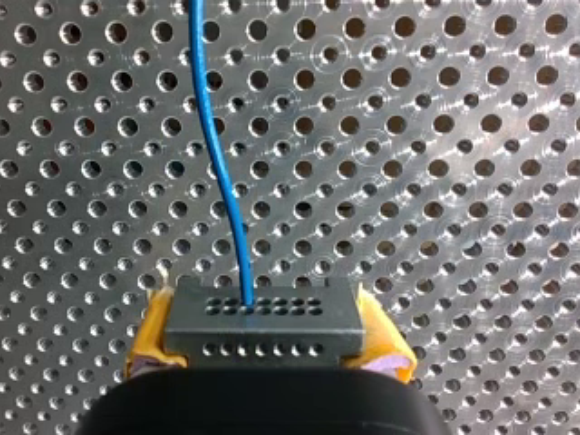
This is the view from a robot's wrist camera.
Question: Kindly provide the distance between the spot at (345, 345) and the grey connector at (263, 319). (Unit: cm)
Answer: roughly 1.7 cm

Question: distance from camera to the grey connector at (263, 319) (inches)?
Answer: roughly 4.4 in

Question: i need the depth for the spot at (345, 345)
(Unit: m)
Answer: roughly 0.111 m

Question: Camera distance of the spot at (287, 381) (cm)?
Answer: roughly 8.3 cm

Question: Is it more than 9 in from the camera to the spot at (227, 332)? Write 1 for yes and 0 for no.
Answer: 0

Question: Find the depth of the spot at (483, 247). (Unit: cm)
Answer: roughly 26.7 cm

